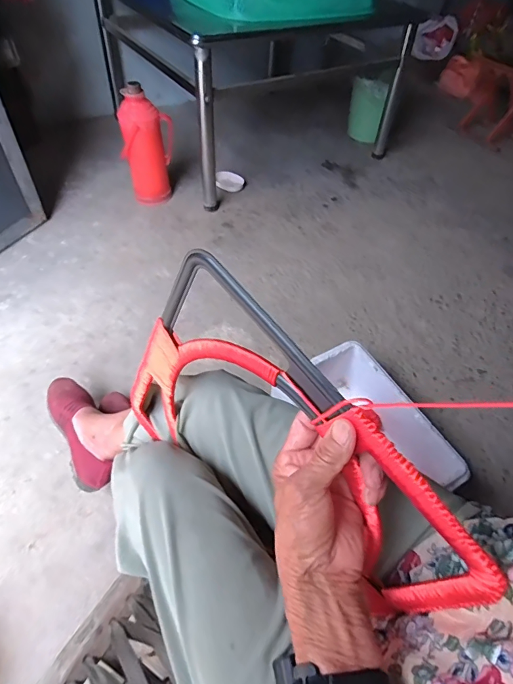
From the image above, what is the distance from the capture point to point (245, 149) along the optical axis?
65.70 inches

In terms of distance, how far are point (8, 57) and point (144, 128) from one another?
0.400m

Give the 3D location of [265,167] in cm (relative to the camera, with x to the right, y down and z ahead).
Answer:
(3.8, -73.1, 167.3)

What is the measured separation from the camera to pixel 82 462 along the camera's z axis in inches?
29.92

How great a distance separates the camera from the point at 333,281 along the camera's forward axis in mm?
1256

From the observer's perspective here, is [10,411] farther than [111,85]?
No

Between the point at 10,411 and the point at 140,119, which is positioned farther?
the point at 140,119

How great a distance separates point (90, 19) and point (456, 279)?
181.0cm

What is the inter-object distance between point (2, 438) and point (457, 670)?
899 millimetres

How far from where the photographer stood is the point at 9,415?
920 mm

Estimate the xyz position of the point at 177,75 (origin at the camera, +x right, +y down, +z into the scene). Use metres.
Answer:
(-0.263, -0.888, 1.320)

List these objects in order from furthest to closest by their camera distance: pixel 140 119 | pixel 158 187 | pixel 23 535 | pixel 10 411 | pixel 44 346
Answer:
1. pixel 158 187
2. pixel 140 119
3. pixel 44 346
4. pixel 10 411
5. pixel 23 535

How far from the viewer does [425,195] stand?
64.04 inches

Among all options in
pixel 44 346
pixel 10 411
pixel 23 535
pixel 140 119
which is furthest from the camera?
pixel 140 119

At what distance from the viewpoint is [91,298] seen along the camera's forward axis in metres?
1.169

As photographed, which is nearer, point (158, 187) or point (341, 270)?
point (341, 270)

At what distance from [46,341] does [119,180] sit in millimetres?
868

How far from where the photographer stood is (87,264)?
1.253 m

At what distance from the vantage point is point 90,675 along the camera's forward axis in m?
0.456

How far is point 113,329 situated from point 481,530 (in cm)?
94.3

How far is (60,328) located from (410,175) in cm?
150.4

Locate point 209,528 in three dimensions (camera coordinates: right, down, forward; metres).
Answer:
(-0.043, 0.169, 0.391)

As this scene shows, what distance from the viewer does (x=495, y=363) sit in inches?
42.84
